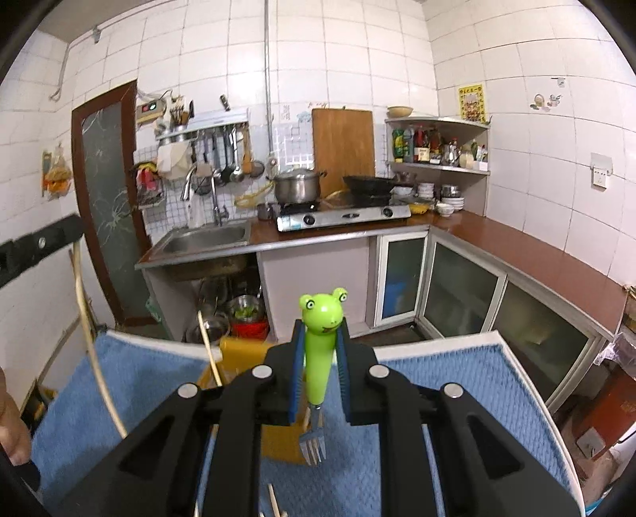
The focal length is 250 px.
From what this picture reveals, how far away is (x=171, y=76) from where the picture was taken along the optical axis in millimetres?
1023

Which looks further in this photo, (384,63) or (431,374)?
(384,63)

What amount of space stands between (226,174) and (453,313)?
1485 millimetres

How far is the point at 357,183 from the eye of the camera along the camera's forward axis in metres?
1.280

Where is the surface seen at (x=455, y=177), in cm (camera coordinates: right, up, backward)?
(103.2, 62.9, -156.7)

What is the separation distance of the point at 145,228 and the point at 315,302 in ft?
5.763

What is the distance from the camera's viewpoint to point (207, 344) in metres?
0.281

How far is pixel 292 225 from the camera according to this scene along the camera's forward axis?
3.645 ft

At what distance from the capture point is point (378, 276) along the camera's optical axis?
1.271 metres

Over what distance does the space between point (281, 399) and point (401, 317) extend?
1.501m

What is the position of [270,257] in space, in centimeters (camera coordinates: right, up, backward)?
(-21.8, 1.9, -110.5)

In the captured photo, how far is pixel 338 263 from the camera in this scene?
1243 millimetres

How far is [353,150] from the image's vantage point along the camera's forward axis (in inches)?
59.43

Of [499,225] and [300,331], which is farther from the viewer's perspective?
[499,225]

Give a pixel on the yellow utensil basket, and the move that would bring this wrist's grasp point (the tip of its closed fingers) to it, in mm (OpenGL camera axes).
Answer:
[239,352], offset (-97, -74, -141)

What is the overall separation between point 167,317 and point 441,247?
4.857 ft

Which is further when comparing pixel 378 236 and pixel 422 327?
pixel 422 327

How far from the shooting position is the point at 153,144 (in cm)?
117.7
